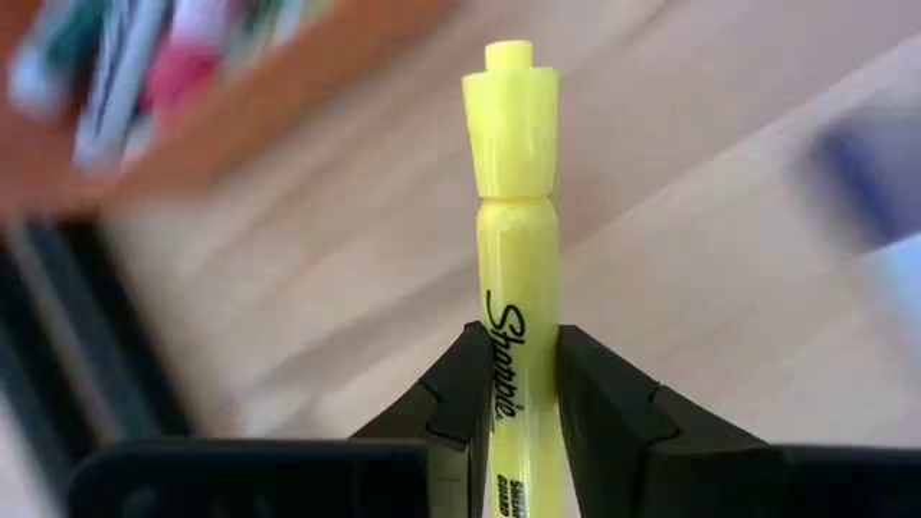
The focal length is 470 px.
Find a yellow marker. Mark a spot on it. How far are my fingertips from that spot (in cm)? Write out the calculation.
Where the fingertips would meet: pixel (508, 345), depth ≈ 11.0 cm
Yellow marker: pixel (510, 92), depth ≈ 8.1 cm
Forward = object depth − fingertip depth = 8.1 − 11.0 = -2.9 cm
Right of the fingertips ≈ -0.2 cm
Down from the fingertips ≈ -4.9 cm
Total distance = √(forward² + right² + down²) = √((-2.9)² + (-0.2)² + (-4.9)²) = 5.7 cm
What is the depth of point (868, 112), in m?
0.134
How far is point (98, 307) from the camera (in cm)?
20.3
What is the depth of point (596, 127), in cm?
15.2
